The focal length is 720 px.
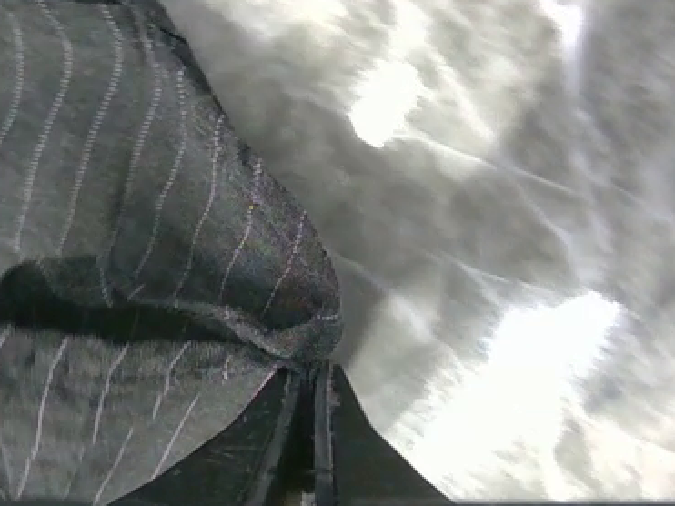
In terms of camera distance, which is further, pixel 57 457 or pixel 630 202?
pixel 57 457

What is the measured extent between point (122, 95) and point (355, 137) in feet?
0.178

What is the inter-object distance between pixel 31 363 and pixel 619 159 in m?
0.167

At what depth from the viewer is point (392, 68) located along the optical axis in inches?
5.65

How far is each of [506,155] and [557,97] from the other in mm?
15

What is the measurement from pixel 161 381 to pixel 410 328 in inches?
2.78

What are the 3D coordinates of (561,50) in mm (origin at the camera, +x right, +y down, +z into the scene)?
(41, -37, 131)

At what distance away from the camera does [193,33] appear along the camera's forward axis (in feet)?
0.512

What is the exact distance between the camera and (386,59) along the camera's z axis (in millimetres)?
143

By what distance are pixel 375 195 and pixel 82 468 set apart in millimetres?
129

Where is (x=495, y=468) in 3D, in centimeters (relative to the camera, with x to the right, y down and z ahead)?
(3.9, 5.3, 17.4)

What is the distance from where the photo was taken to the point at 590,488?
166mm

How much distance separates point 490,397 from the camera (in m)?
0.166

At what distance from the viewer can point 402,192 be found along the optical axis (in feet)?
0.503

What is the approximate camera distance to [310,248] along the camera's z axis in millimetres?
163

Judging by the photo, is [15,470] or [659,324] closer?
[659,324]

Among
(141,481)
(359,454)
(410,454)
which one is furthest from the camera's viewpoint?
(141,481)

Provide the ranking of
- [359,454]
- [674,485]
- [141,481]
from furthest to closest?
1. [141,481]
2. [674,485]
3. [359,454]

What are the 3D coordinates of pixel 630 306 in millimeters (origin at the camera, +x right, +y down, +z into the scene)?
(60, 11, 145)

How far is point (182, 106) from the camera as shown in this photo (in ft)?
0.522

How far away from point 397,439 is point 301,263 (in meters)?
0.054

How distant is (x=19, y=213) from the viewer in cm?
18.5

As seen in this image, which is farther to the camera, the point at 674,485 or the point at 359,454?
the point at 674,485
